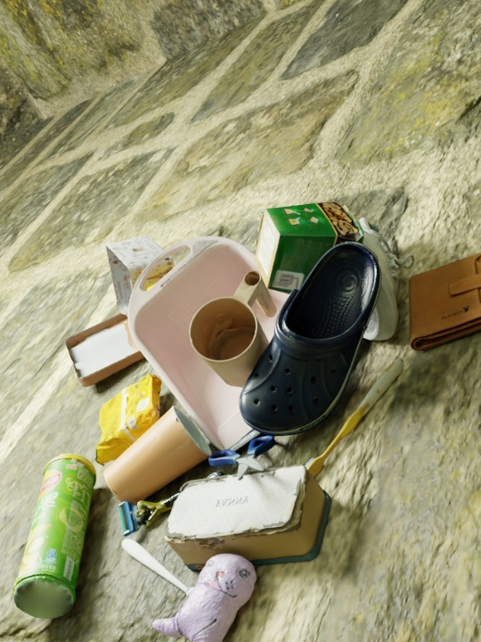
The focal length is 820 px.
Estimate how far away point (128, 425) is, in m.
1.14
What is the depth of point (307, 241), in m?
1.00
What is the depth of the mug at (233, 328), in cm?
101.0
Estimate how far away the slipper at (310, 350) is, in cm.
94.6
